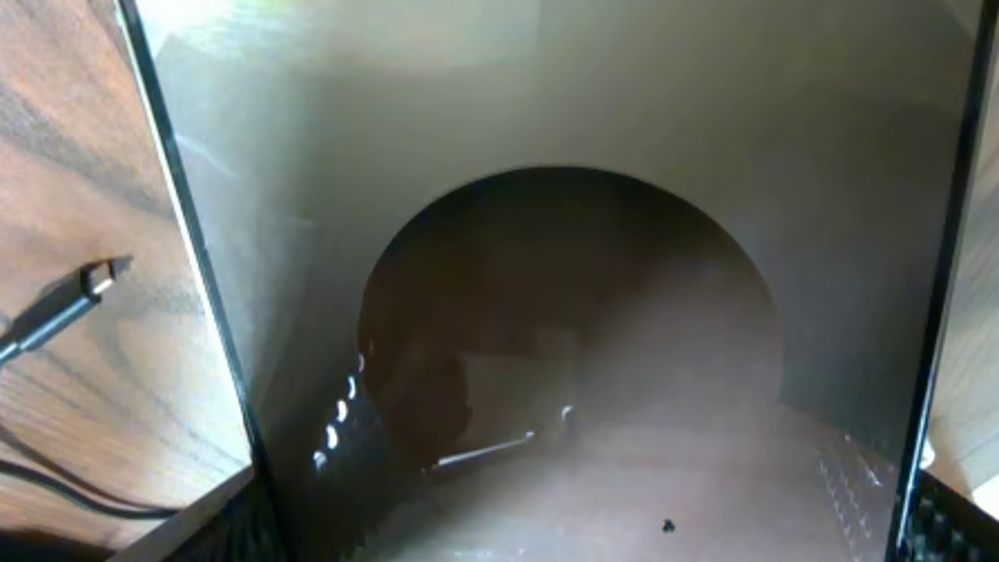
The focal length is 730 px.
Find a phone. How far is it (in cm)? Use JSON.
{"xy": [565, 85], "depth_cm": 6.7}
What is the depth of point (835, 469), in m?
0.082
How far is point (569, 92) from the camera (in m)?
0.068
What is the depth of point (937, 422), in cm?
57.3
